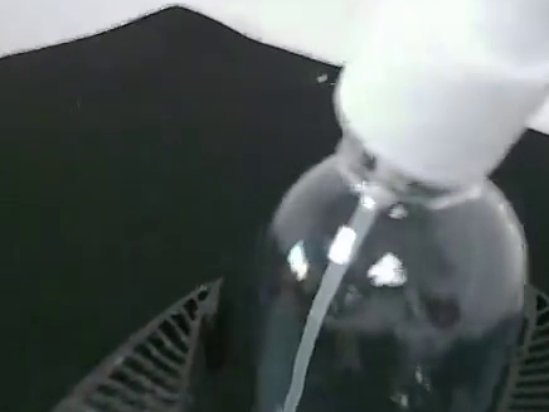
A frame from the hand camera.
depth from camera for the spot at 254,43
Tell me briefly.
The depth is 15.6 inches.
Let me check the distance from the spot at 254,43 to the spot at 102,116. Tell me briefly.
That's roughly 5.4 inches.
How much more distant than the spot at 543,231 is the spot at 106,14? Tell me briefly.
It's 13.0 inches deeper.
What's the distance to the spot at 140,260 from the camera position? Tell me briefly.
8.6 inches from the camera.
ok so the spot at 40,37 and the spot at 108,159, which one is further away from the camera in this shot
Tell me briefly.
The spot at 40,37 is the farther one.
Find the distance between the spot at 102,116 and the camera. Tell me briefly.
Close to 12.0 inches.
